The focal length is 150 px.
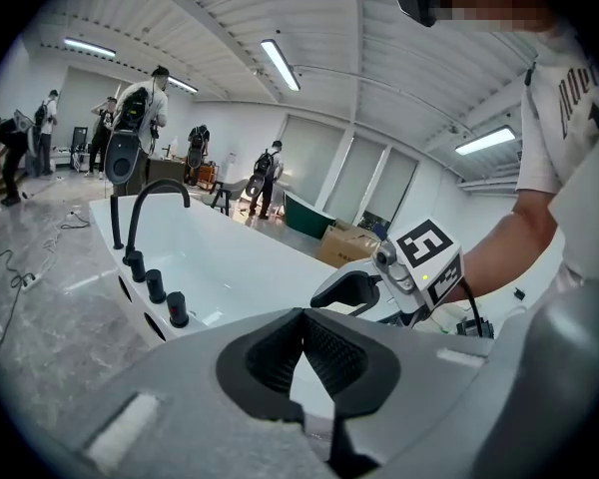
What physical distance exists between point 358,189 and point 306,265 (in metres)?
3.25

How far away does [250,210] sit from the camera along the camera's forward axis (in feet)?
10.74

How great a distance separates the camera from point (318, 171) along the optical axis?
11.761 feet

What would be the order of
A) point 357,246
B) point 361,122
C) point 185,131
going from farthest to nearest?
point 185,131
point 361,122
point 357,246

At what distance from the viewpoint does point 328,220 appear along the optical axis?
3.19 meters

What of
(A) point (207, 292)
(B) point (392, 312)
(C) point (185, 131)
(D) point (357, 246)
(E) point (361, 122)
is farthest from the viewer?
(C) point (185, 131)

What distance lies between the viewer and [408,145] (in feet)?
8.69

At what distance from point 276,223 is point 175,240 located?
7.825ft

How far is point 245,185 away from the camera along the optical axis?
1.78 m

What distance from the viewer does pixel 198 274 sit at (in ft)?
3.29

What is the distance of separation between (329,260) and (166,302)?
7.310 ft

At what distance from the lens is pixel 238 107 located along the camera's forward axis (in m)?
3.39

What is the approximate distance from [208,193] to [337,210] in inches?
129.71

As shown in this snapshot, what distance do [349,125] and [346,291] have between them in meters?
4.15

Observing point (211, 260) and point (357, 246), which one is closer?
point (211, 260)

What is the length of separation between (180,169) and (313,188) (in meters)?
2.96

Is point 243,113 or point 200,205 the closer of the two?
point 200,205

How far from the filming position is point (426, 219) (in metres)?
0.15

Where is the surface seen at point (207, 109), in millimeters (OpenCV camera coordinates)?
(-3052, -4304, 3539)

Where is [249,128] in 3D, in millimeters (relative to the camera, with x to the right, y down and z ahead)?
(-1407, -3110, 3509)

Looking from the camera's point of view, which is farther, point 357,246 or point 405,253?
point 357,246

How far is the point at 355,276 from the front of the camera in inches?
8.27

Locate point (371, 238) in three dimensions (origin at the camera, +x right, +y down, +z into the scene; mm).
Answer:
(1113, -20, 2188)
